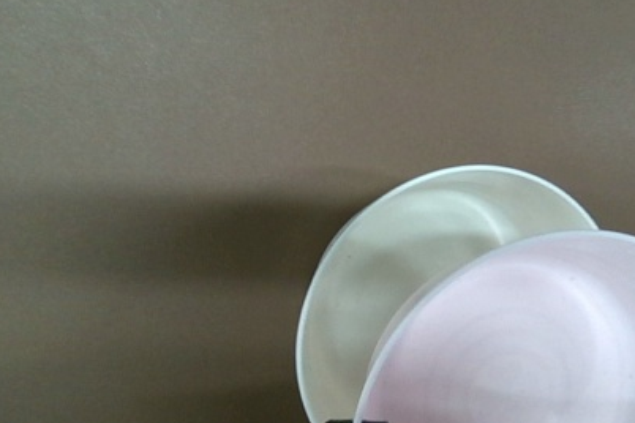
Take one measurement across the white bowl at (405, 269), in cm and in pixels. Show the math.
Actual size ≈ 11.6 cm
Edge pixels: (296, 361), (533, 176)
Size in pixels = √((533 - 296)² + (361 - 176)²) = 301 px
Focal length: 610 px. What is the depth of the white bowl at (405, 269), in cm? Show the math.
Depth = focal length × actual size / size in pixels = 610 × 11.6 / 301 = 23.5 cm
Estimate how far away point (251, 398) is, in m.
0.234
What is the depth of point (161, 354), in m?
0.220
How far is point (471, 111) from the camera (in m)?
0.237
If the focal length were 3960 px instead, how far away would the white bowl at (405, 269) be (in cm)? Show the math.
Depth = focal length × actual size / size in pixels = 3960 × 11.6 / 301 = 152.6 cm
